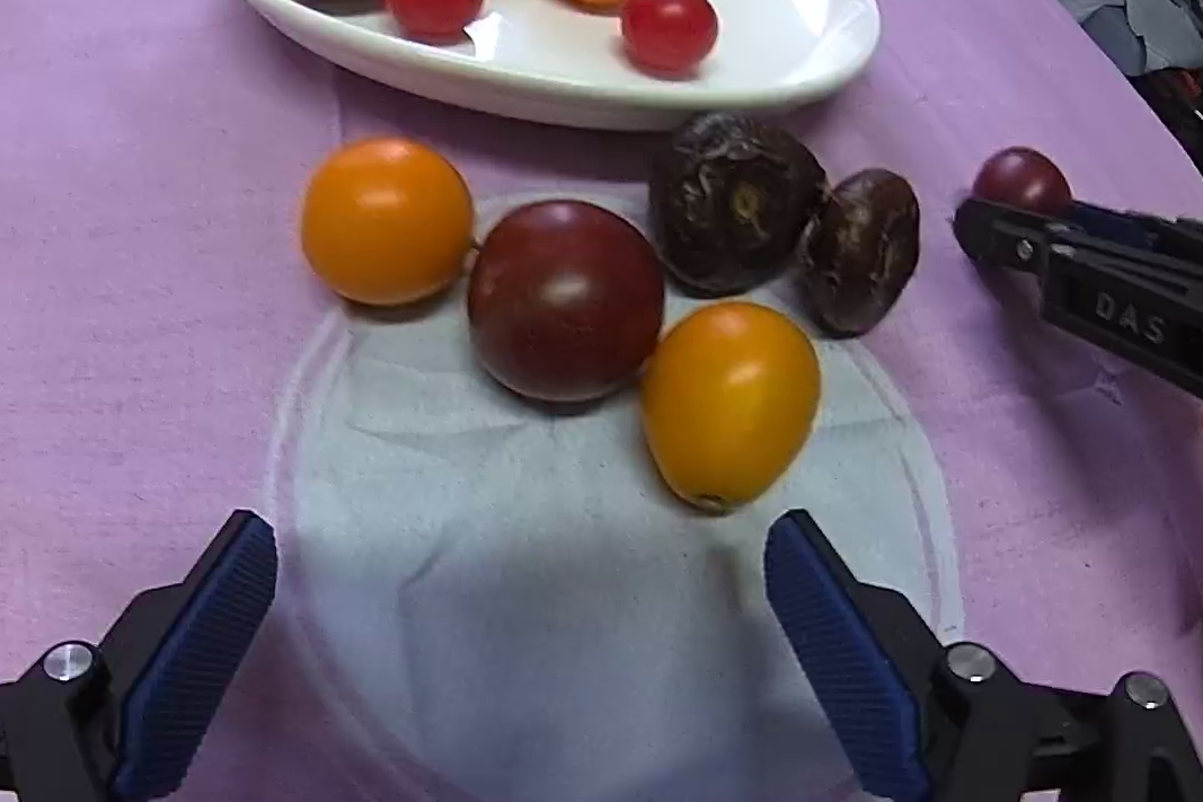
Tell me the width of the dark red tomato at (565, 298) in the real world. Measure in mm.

~39 millimeters.

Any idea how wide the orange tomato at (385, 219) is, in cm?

~3.8 centimeters.

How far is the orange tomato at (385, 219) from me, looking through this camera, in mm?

~139 millimeters.

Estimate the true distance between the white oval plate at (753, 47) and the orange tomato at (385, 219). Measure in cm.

~17.2 centimeters.

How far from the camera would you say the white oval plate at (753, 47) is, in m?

~0.234 meters.

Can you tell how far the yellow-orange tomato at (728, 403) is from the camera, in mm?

~123 millimeters.

